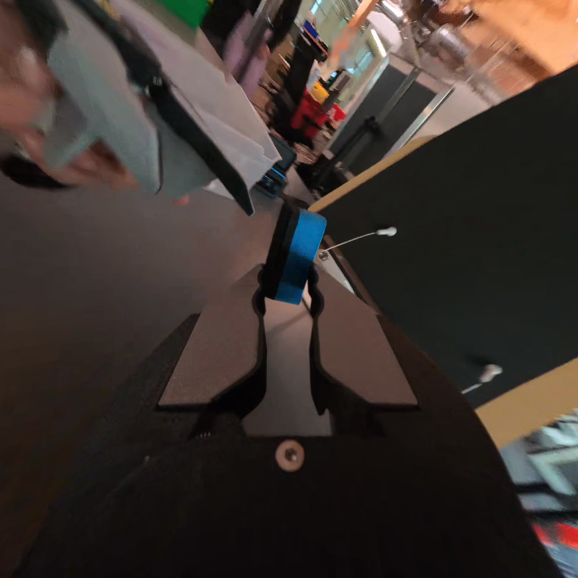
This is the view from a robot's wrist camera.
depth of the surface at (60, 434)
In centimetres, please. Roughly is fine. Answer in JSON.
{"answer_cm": 14}
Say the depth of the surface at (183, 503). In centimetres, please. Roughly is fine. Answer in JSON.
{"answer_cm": 4}
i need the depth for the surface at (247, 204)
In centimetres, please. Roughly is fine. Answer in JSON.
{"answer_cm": 19}
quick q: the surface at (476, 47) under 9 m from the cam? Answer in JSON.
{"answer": true}
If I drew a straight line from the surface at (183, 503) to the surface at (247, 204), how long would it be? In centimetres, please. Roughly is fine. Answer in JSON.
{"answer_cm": 18}
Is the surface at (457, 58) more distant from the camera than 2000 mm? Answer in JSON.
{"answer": true}
